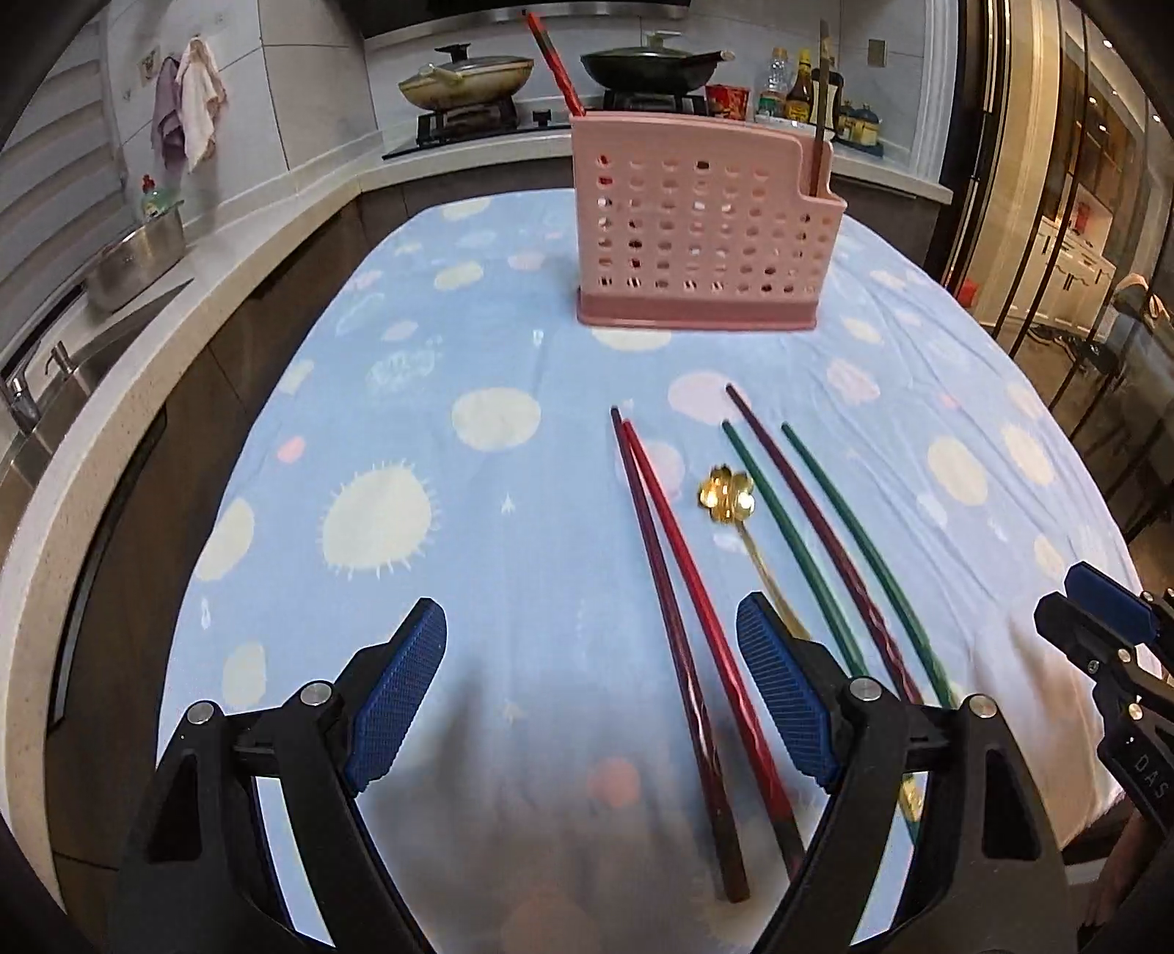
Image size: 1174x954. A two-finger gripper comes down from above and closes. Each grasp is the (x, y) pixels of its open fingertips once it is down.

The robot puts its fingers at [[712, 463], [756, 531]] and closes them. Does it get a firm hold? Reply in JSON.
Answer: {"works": true}

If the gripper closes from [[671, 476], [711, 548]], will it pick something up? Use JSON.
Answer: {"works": false, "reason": "slips"}

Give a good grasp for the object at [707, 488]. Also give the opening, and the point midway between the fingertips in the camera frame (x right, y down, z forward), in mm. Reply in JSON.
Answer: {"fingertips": [[699, 459], [756, 542]], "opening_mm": 52, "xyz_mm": [65, 10, 204]}

